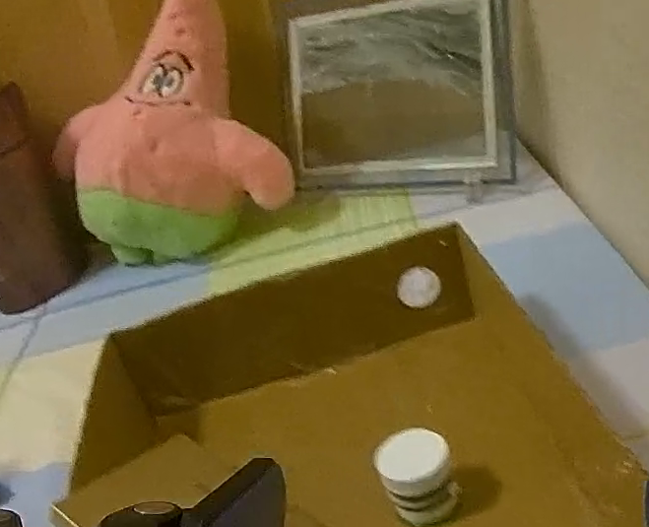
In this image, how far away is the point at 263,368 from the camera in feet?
1.41

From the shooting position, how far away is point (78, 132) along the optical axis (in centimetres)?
64.6

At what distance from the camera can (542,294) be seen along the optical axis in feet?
1.46

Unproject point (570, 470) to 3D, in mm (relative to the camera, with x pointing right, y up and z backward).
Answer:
(107, -92, -304)

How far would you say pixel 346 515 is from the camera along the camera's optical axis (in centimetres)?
32.6

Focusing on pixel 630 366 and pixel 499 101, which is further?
pixel 499 101

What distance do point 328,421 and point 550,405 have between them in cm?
12.7

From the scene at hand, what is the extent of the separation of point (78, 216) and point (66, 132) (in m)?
0.08

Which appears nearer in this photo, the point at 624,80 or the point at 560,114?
the point at 624,80

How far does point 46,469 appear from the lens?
429 millimetres

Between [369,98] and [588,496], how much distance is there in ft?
1.37

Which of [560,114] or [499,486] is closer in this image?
[499,486]

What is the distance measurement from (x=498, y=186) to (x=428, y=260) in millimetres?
198

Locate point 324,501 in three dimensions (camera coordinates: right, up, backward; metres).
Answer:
(-0.002, -0.112, -0.338)

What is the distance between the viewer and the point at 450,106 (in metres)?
0.58

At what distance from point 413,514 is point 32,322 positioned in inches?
17.46

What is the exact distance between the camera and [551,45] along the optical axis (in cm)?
51.4

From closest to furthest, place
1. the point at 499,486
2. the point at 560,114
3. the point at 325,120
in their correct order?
1. the point at 499,486
2. the point at 560,114
3. the point at 325,120

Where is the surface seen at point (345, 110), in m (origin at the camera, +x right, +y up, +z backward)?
(0.016, 0.132, -0.635)

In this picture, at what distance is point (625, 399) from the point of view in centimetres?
34.1

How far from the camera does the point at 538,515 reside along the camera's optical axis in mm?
291

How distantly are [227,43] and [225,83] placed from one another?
0.178ft

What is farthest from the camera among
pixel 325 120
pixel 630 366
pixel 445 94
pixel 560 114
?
pixel 325 120
